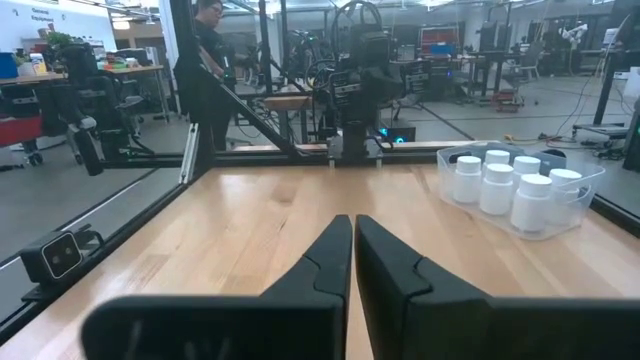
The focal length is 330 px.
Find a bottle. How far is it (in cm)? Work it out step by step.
Position in the image: (496, 193)
Opposite edges: (494, 214), (498, 164)
Apparent size = √((498 - 494)² + (214 - 164)²) = 50 px
Actual size ≈ 7.7 cm
Depth = focal length · actual size / apparent size = 330 · 7.7 / 50 = 50.8 cm
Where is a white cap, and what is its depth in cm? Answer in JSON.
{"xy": [534, 188], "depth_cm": 43.1}
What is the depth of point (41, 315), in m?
0.344
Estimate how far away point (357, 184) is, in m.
0.651
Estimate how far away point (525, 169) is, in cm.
50.3
